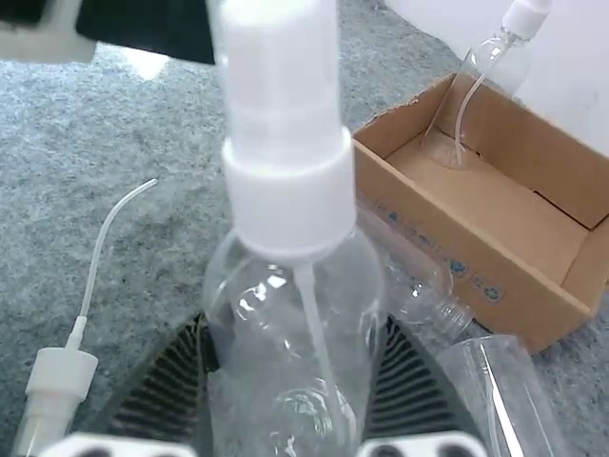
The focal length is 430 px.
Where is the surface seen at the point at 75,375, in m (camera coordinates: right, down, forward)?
(-0.099, 0.061, 0.179)

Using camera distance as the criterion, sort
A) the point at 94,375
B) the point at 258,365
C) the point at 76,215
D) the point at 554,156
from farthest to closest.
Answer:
the point at 554,156 > the point at 76,215 > the point at 94,375 > the point at 258,365

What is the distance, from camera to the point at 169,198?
0.896ft

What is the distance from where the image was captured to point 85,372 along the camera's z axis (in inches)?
7.12

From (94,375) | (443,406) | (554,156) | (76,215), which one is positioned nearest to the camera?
(443,406)

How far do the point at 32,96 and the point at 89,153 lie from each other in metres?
0.071

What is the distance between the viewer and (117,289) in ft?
0.742

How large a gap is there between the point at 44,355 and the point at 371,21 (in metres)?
0.617

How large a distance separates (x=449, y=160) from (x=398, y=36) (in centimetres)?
31.6

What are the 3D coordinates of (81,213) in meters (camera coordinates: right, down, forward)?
(-0.135, -0.009, 0.251)

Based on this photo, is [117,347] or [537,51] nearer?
[117,347]

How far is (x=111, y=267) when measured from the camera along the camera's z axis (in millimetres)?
233

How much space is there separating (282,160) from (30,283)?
204mm

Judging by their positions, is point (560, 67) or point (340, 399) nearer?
point (340, 399)

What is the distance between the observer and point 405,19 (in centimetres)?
64.3

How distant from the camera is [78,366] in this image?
0.597 ft

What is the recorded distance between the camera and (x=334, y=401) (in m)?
0.116

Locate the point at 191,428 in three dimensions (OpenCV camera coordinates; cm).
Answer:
(-2.4, 4.0, 8.6)

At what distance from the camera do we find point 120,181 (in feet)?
0.896

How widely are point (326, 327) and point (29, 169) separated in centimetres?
24.3

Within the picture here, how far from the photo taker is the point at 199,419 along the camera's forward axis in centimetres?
8.9

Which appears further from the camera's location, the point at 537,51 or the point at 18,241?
the point at 537,51

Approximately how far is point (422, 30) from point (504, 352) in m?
0.531
